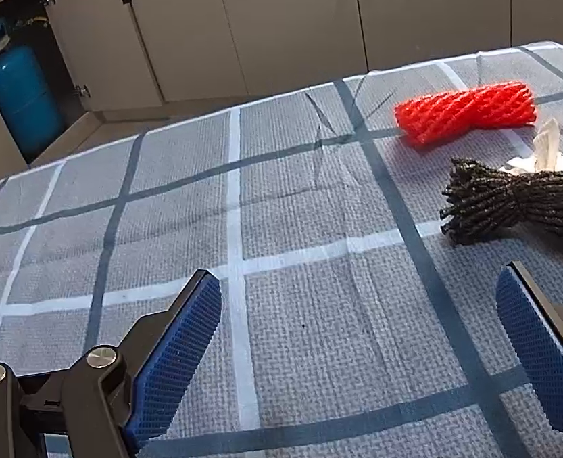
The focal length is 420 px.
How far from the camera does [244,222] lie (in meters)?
0.27

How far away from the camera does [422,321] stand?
0.20m

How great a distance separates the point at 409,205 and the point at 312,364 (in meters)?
0.12

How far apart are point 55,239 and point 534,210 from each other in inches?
13.89

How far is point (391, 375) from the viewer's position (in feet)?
0.59

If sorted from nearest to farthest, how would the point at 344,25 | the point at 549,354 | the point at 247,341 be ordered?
the point at 549,354, the point at 247,341, the point at 344,25

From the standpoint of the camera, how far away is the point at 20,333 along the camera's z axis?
0.840 feet

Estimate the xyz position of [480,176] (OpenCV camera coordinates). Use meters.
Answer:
(0.103, -0.025, 0.199)

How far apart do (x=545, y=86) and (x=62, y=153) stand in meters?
1.80

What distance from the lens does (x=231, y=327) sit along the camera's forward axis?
0.720 ft

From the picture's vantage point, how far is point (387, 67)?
3.703ft

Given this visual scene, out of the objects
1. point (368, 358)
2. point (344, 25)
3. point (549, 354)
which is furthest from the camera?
point (344, 25)

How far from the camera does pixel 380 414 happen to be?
16.8 centimetres

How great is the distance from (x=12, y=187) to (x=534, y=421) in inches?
20.43

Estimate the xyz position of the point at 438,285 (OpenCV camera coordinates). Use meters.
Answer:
(0.081, 0.031, 0.207)

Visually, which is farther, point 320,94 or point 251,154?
point 320,94

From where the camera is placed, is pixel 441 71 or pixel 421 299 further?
pixel 441 71

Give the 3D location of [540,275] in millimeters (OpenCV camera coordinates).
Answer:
(133, 29, 189)

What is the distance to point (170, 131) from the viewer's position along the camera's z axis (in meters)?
0.40

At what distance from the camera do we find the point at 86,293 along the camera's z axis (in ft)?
0.89

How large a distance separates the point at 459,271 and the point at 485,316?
1.27 inches

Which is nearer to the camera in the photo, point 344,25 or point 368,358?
point 368,358

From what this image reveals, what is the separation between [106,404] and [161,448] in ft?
0.45
